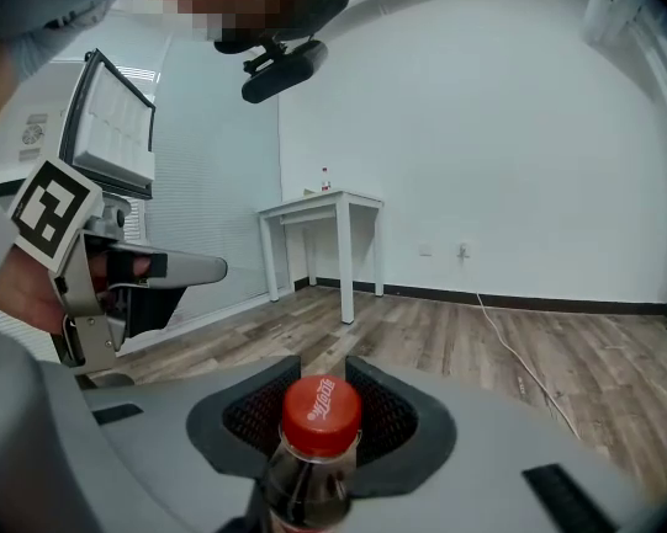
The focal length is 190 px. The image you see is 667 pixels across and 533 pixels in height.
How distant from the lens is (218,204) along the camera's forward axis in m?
1.150

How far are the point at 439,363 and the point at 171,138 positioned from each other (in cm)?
188.3

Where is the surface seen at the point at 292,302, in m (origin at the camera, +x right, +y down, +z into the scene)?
(-0.332, 0.294, 1.489)

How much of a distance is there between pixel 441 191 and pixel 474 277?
616 mm

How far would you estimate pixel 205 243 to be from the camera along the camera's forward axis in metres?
1.104

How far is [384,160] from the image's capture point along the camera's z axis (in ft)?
4.198

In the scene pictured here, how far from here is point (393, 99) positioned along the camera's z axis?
109.7cm

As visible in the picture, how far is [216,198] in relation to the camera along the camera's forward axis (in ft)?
3.701

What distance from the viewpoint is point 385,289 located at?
59.30 inches

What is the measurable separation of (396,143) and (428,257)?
86.9cm

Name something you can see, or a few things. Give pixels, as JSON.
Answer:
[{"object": "bottle", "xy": [312, 485]}]

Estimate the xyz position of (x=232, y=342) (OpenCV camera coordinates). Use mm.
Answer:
(-546, 420, 893)

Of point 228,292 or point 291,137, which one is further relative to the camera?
point 291,137

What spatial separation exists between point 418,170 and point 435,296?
905mm

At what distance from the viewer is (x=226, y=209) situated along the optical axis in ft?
3.933

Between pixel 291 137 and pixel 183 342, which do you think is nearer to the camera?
pixel 183 342

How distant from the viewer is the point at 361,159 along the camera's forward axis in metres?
1.369

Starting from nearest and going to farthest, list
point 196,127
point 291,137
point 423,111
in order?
point 196,127 < point 423,111 < point 291,137
